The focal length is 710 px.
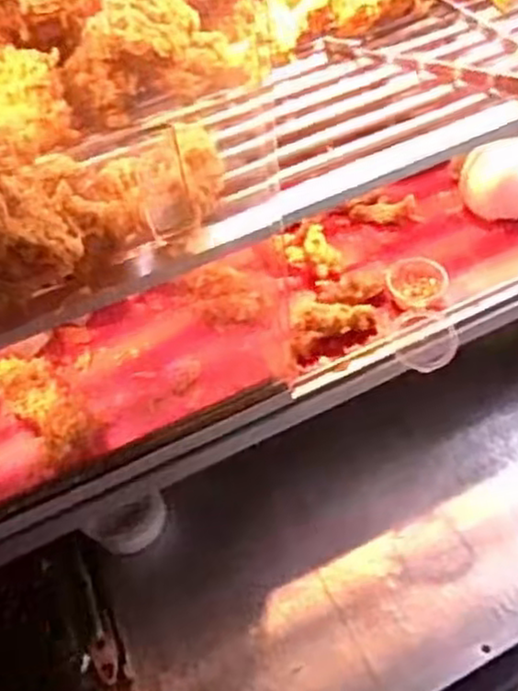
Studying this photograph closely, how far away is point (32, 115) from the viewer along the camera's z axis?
1.823ft

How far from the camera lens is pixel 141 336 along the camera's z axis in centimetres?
64.8

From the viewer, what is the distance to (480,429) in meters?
0.738

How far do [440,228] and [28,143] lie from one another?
426 millimetres

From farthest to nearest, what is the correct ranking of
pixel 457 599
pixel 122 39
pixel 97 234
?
pixel 457 599, pixel 122 39, pixel 97 234

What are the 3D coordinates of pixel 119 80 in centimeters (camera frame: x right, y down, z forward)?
(-11.6, -22.2, 59.4)

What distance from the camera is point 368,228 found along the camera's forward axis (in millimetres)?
719

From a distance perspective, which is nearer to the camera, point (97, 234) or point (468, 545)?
point (97, 234)

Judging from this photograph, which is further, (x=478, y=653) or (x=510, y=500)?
(x=510, y=500)

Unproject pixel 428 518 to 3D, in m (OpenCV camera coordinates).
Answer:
(0.161, 0.165, 0.677)

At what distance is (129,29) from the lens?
558 millimetres

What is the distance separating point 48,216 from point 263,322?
25.7 cm

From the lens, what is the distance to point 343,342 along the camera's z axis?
2.057ft

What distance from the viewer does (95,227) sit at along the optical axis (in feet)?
1.437

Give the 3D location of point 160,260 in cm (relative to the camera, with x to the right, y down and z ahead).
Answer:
(-6.5, -5.6, 47.1)

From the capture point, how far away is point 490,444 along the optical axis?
2.361 feet

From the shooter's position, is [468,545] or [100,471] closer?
[100,471]

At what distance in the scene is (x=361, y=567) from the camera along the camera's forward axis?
2.152 ft

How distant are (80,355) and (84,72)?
242 millimetres

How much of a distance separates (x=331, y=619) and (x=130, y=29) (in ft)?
1.708

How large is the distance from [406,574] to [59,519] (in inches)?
12.21

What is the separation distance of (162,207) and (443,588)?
1.398 feet

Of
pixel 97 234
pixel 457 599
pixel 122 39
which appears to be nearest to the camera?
pixel 97 234
